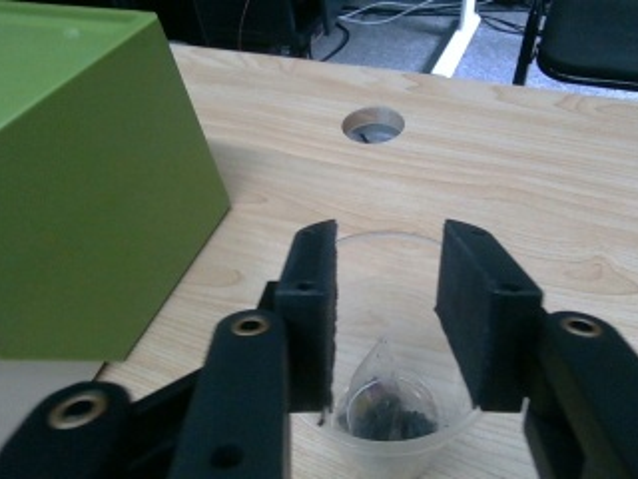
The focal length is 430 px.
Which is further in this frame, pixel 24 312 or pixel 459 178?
pixel 459 178

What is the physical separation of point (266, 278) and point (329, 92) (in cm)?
20.0

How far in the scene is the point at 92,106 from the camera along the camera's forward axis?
7.24 inches

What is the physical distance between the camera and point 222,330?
69 mm

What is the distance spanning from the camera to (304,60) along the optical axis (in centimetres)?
42.4

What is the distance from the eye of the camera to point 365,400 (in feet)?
0.55

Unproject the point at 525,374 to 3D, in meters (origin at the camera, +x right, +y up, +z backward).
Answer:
(0.037, -0.024, -0.076)

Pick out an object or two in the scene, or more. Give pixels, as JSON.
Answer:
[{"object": "clear cup", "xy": [393, 398]}]

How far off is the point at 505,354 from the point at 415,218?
7.93 inches

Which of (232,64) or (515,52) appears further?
(515,52)

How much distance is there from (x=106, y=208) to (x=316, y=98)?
0.23 meters

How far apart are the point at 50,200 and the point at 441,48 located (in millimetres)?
1661

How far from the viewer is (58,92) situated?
0.557ft

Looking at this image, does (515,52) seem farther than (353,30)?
No

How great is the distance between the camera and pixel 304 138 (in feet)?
1.13

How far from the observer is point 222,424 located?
52 mm

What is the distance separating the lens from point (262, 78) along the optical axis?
1.351 ft

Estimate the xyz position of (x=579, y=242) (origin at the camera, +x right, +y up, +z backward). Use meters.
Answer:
(0.152, -0.002, -0.243)
